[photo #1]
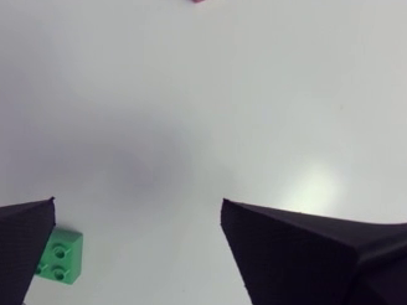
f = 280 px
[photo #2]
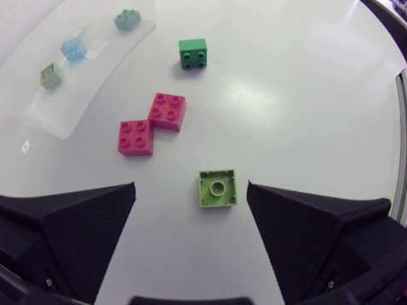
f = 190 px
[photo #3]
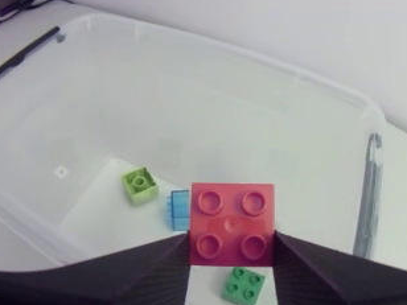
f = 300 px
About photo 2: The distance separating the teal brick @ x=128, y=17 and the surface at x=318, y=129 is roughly 0.282 m.
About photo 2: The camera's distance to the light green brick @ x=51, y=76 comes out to 0.203 m.
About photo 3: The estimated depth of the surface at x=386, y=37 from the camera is 0.377 m.
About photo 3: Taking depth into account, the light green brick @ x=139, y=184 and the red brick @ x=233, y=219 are 0.242 m apart.
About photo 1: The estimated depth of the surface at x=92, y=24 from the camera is 0.205 m.
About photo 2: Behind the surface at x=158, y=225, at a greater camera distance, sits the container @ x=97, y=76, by 0.049 m.
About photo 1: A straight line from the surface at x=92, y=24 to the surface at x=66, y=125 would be 0.089 m long.
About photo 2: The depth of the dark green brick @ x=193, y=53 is 0.197 m.
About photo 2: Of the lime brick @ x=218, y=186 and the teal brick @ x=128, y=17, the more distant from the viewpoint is the teal brick.
